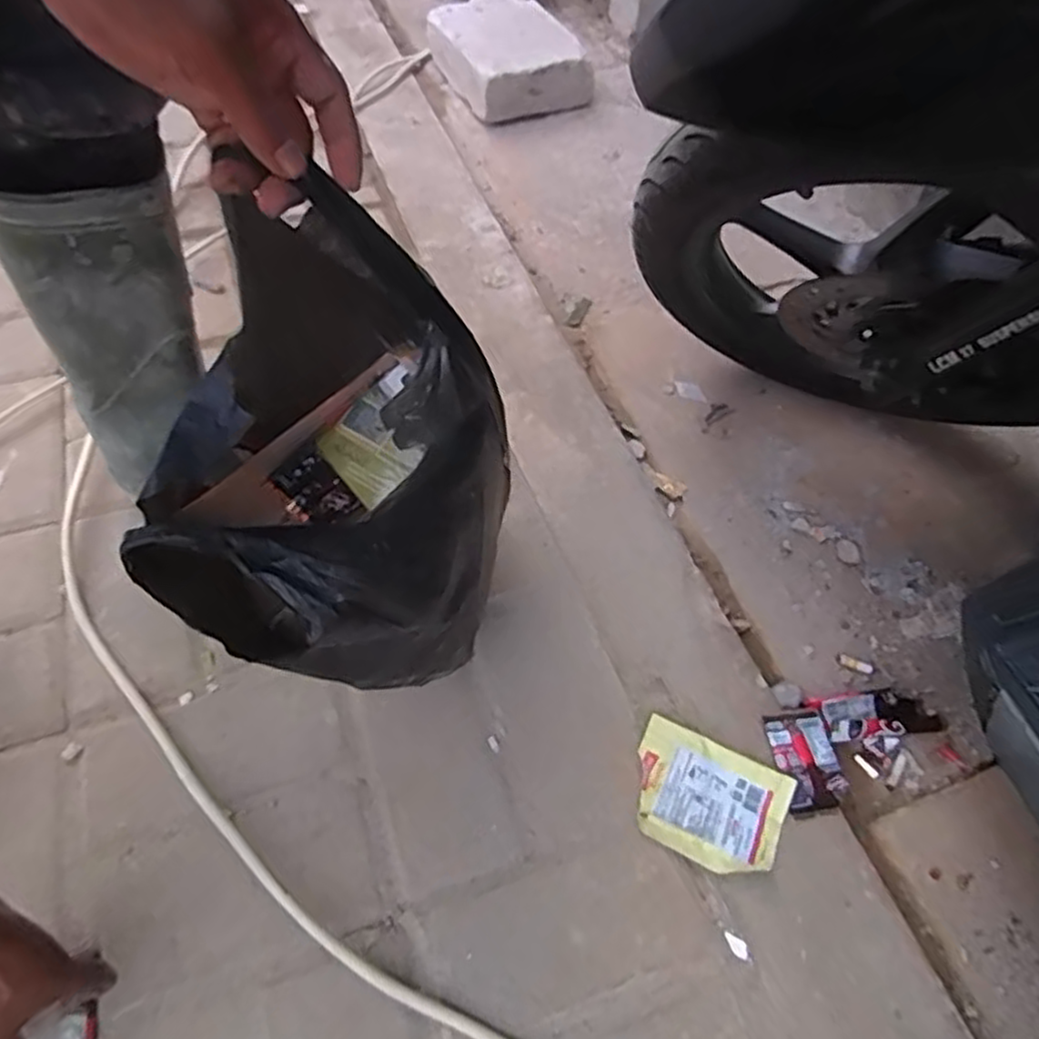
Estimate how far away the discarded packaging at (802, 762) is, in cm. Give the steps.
Edges: (790, 710), (823, 811)
Physical span: about 8.8 cm
Span in the image = sqrt((823 - 790)^2 + (811 - 710)^2) = 106 px
Focal length: about 730 px
Distance = focal length * physical span / span in the image = 730 * 8.8 / 106 = 60.6 cm
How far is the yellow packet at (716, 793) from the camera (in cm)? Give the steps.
Edges: (637, 754), (783, 824)
Physical span: about 12.9 cm
Span in the image = sqrt((783 - 637)^2 + (824 - 754)^2) = 162 px
Distance = focal length * physical span / span in the image = 730 * 12.9 / 162 = 58.1 cm
